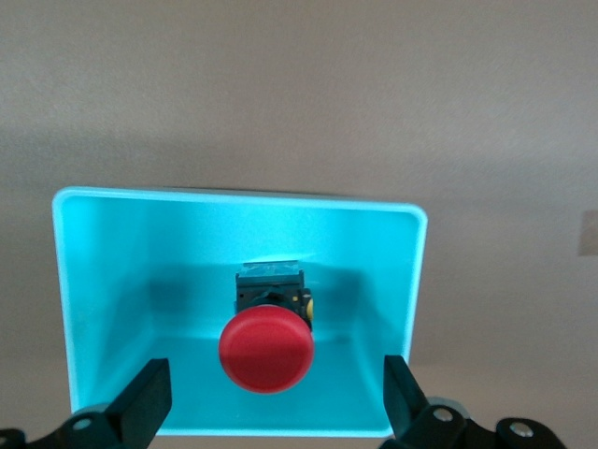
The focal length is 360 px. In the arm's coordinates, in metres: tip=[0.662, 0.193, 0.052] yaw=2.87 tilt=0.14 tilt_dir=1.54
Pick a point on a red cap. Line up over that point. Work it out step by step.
Red cap: pixel (266, 351)
Where the gripper would land: (279, 365)
Offset right in the image ≈ -0.004 m
Offset up in the image ≈ 0.017 m
Image right, in the arm's axes = (cos(yaw), sin(yaw)) = (cos(2.87), sin(2.87)) = (-0.963, 0.268)
Image up, in the arm's axes = (-sin(yaw), cos(yaw)) = (-0.268, -0.963)
Move = offset right · image right + offset up · image up = -0.004 · (-0.963, 0.268) + 0.017 · (-0.268, -0.963) = (-0.001, -0.017) m
Goal = tip + move = (0.662, 0.193) + (-0.001, -0.017) = (0.661, 0.176) m
Distance to move = √((-0.001)² + (-0.017)²) = 0.017 m
Lined up already (within 0.02 m)? 0.017 < 0.02, so yes
